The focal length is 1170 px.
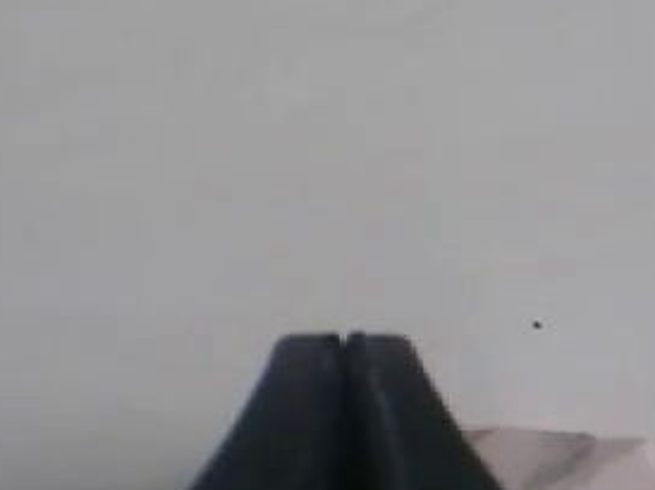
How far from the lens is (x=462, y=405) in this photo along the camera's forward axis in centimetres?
21.9

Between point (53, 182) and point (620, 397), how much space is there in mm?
112

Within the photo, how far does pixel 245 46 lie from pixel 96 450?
0.259 feet

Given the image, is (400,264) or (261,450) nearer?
(261,450)

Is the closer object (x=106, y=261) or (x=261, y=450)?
(x=261, y=450)

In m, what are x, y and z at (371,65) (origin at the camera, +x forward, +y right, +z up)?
(0.227, 0.009, 0.035)

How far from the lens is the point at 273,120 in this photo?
8.82 inches

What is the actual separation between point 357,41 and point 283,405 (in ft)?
0.452

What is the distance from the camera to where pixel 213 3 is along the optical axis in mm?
226

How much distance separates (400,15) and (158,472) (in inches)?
3.81

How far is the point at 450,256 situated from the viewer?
0.223 meters

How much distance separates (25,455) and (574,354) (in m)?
0.100

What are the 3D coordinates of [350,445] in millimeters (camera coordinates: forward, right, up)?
(99, 2, -16)

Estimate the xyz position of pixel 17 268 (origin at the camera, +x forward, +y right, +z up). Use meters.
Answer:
(0.216, -0.056, -0.004)

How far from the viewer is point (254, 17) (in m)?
0.227

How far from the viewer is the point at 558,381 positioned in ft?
0.726

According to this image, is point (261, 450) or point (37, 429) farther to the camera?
point (37, 429)

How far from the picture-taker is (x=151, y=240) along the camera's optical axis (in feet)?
0.718

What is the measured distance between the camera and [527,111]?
228mm

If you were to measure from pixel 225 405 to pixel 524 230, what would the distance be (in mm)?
65

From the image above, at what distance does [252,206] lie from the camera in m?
0.221
